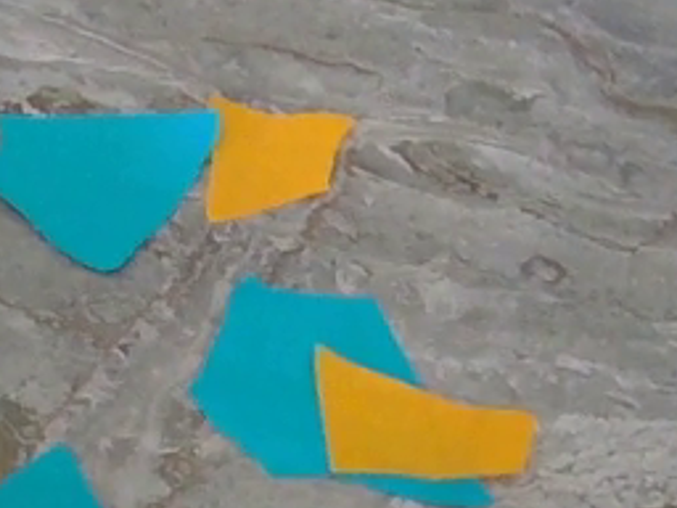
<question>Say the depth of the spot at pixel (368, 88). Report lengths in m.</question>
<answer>Somewhere near 0.39 m.</answer>
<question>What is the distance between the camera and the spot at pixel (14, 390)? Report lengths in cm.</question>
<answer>Its depth is about 29 cm.</answer>
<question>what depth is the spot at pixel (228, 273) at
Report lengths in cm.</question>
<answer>33 cm or so.</answer>
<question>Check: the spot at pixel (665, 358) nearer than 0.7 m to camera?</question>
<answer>Yes.</answer>
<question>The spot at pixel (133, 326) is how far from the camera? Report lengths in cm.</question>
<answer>Depth: 31 cm.</answer>
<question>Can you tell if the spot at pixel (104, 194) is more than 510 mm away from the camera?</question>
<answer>No.</answer>
